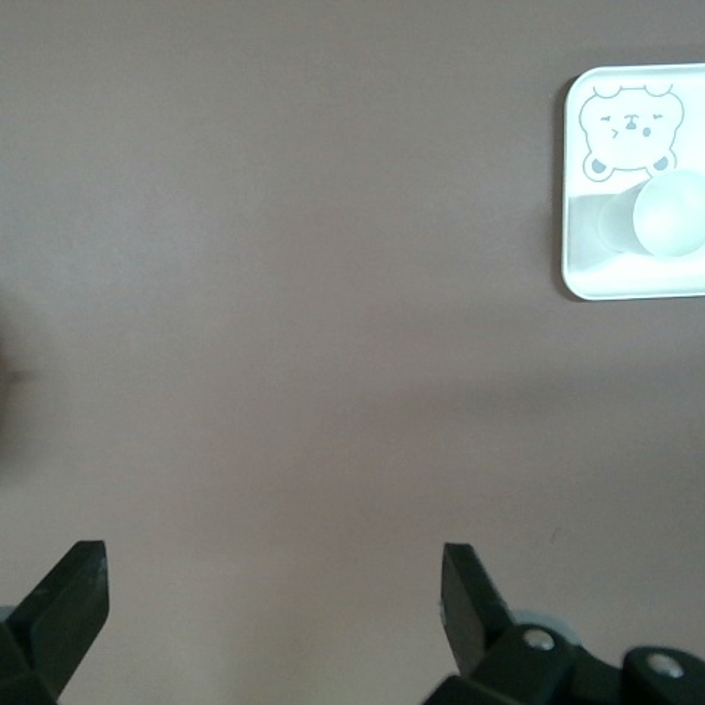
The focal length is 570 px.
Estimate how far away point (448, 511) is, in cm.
61.1
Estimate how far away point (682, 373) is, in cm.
59.3
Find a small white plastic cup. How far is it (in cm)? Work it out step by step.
Pixel: (666, 216)
Opposite edges: (660, 175), (660, 256)
Apparent span = 256 - 175 = 81 px
True span ≈ 6.9 cm
Depth = focal length · true span / apparent span = 570 · 6.9 / 81 = 48.6 cm
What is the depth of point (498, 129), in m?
0.56
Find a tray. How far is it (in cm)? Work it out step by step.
Pixel: (669, 146)
Opposite edges: (669, 66), (669, 295)
Apparent span = 295 - 66 = 229 px
True span ≈ 22.0 cm
Depth = focal length · true span / apparent span = 570 · 22.0 / 229 = 54.8 cm
